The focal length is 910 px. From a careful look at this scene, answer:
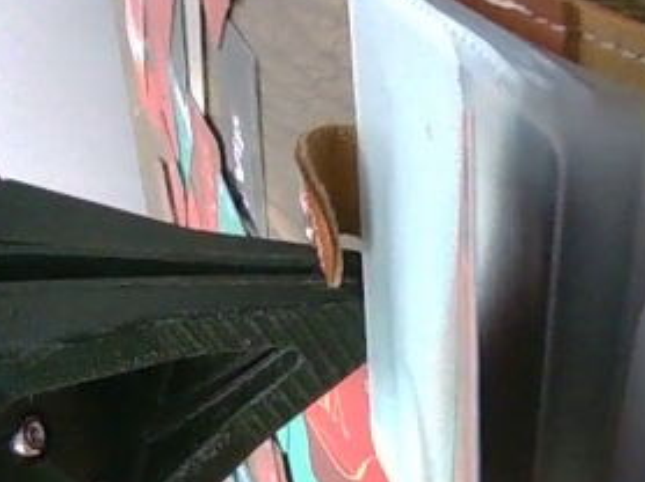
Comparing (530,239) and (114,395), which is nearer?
(530,239)

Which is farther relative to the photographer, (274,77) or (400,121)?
(274,77)

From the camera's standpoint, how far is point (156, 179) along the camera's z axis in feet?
1.908

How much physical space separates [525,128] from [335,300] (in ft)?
0.243

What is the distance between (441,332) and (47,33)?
0.649 metres

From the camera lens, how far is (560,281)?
88 mm

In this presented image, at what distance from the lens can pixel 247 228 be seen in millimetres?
301

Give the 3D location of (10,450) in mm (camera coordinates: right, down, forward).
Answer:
(-52, 36, 161)

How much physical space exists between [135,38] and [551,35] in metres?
0.477

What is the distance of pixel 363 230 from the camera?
5.59 inches

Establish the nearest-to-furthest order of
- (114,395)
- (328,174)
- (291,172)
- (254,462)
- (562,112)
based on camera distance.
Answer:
(562,112)
(328,174)
(114,395)
(291,172)
(254,462)

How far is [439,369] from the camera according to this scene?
0.399 ft

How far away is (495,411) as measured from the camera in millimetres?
102

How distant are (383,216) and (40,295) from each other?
0.210 ft

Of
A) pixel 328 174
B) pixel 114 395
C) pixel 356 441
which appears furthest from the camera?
pixel 356 441

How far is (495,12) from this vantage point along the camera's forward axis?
95 millimetres

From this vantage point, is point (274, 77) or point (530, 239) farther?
point (274, 77)

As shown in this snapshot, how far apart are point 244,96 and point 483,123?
18.2cm

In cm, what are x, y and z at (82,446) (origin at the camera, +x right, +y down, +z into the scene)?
(-4.3, 3.8, 17.2)

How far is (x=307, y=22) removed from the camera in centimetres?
19.3

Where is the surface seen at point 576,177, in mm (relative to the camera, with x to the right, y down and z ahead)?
(23, -6, 81)

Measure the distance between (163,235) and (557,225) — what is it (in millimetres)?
96

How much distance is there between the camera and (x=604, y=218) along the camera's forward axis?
0.262ft
